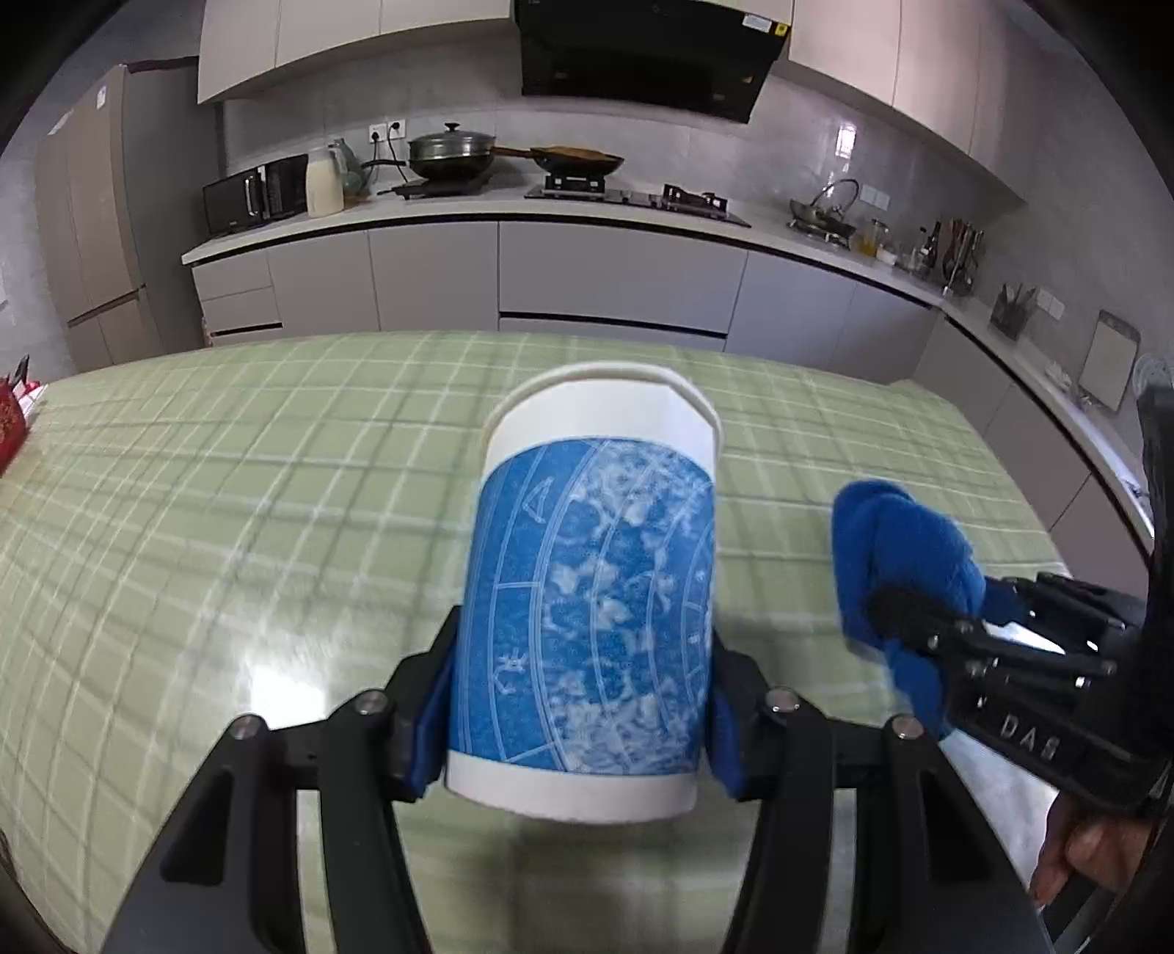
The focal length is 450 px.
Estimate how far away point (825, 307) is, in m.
1.272
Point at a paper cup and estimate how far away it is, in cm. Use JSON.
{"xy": [580, 677], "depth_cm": 7.3}
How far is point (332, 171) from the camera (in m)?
1.020
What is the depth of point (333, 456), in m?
0.222
